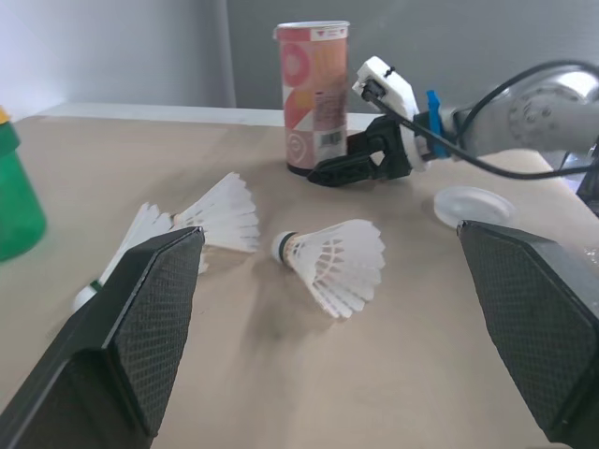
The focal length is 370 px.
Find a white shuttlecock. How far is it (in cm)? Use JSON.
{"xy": [338, 259], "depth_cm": 25.2}
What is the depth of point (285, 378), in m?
0.209
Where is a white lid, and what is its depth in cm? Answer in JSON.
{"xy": [460, 203], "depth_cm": 36.1}
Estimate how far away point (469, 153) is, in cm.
33.6
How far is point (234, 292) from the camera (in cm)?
27.1
